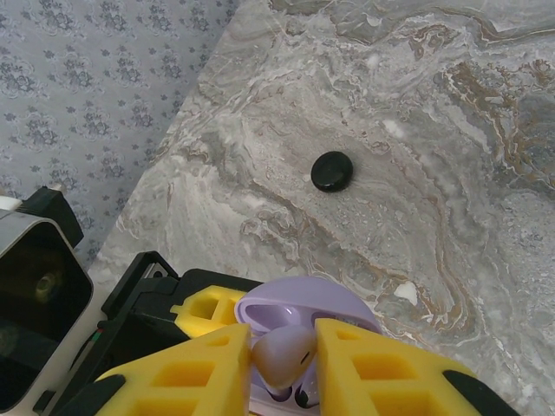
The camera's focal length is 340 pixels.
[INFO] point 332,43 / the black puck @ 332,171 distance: 222 mm
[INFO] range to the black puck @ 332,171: 377 mm
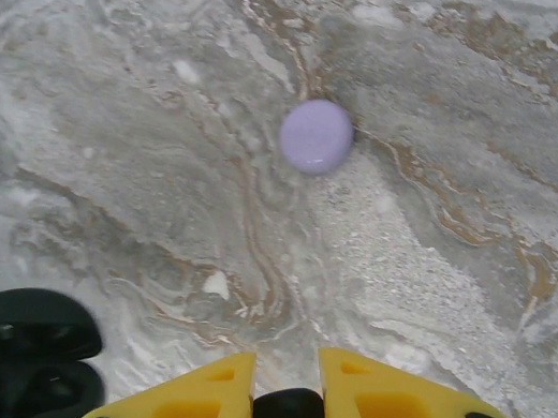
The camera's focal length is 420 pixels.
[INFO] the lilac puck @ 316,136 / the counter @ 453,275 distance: 119 mm
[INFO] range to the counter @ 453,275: 240 mm
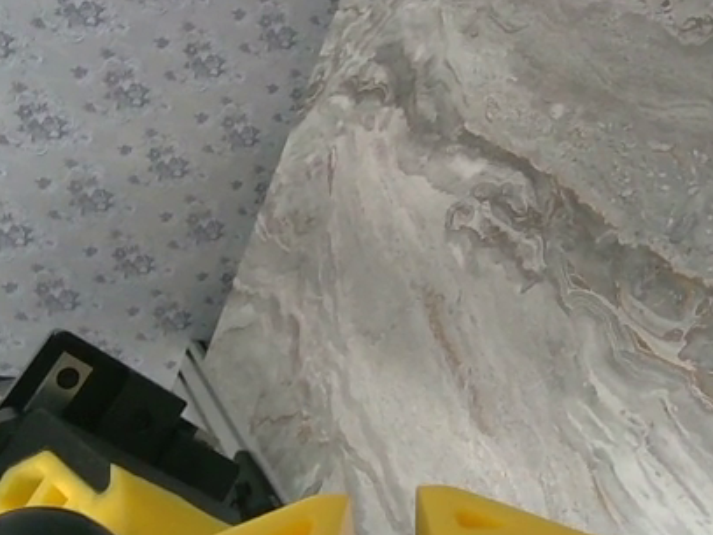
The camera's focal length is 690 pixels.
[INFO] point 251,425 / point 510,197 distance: 356 mm
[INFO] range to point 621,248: 368 mm
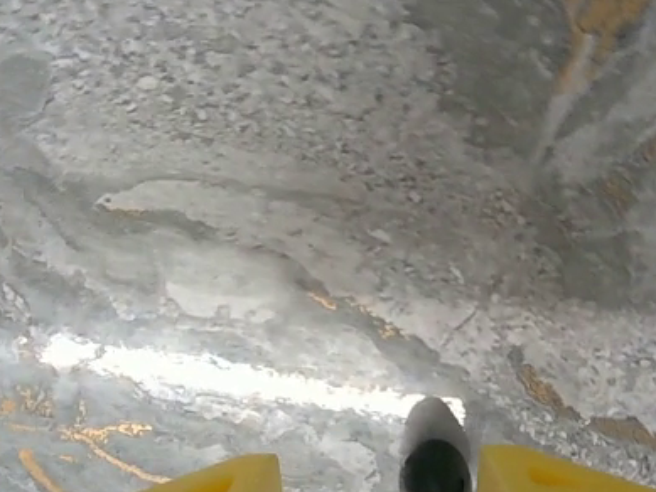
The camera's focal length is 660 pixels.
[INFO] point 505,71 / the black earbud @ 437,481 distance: 74 mm
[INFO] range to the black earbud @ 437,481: 121 mm
